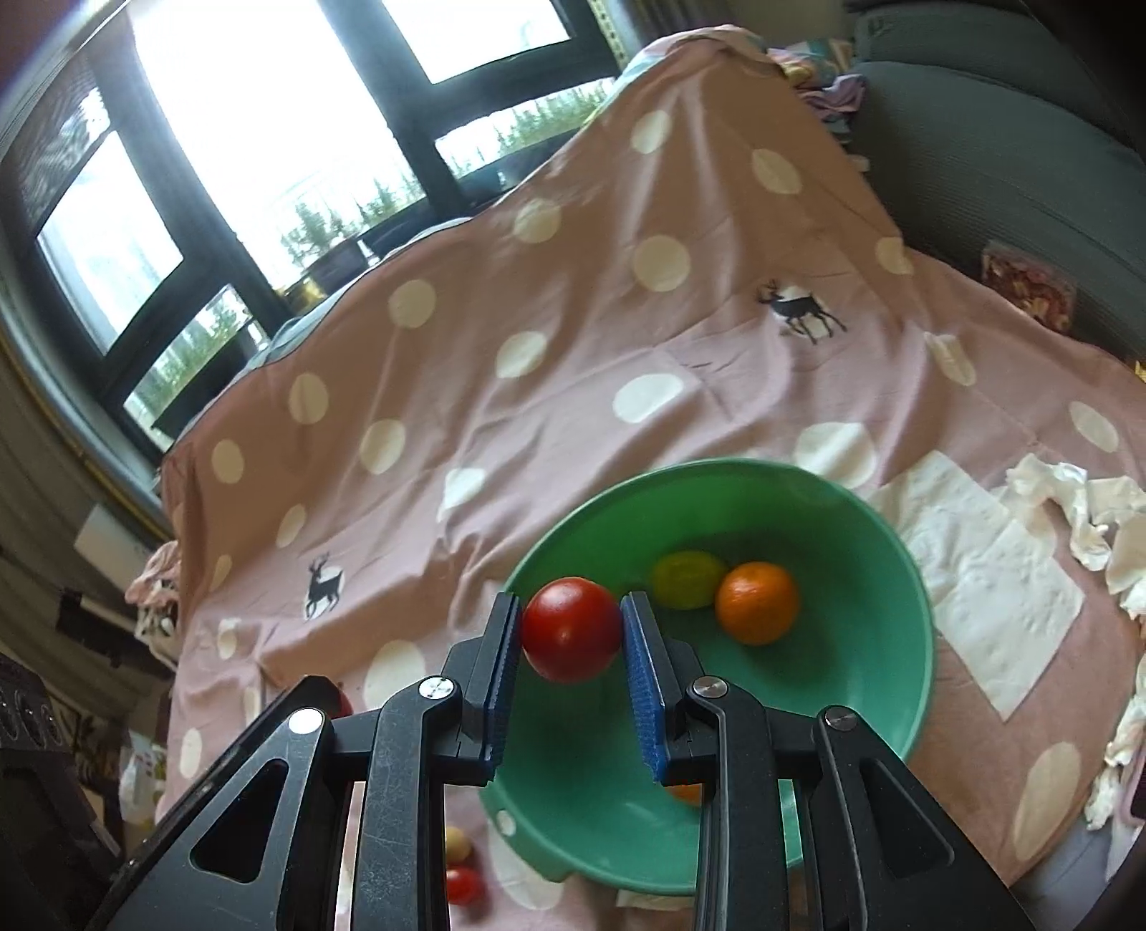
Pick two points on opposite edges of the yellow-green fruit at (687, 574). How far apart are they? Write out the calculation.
Actual size: about 3.7 cm
Edges: (671, 609), (699, 550)
Apparent size = sqrt((699 - 671)^2 + (609 - 550)^2) = 65 px
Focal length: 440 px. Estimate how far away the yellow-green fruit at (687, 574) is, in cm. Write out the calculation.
Depth = focal length * actual size / apparent size = 440 * 3.7 / 65 = 25.0 cm
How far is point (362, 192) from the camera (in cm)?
92.7
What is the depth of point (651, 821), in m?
0.17
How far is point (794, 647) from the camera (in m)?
0.21
